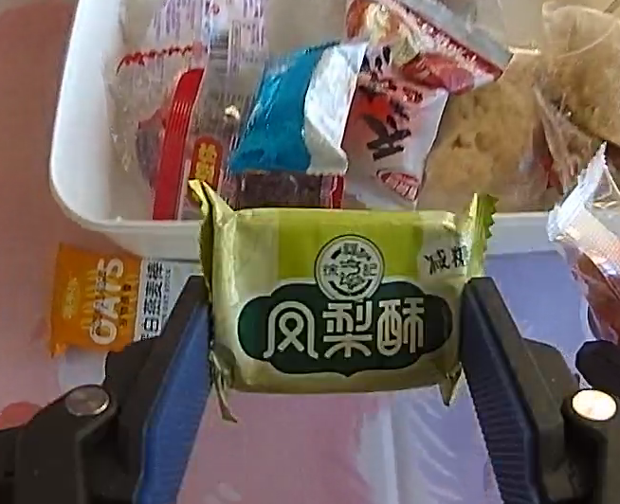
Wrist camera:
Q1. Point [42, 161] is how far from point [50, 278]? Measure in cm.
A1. Roughly 6.1 cm

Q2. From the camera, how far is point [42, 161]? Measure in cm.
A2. Roughly 27.7 cm

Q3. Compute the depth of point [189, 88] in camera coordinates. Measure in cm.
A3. Roughly 24.0 cm

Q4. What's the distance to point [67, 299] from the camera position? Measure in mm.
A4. Roughly 244 mm

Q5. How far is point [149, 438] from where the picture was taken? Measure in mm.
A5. Roughly 83 mm

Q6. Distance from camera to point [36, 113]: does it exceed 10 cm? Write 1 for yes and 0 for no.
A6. 1

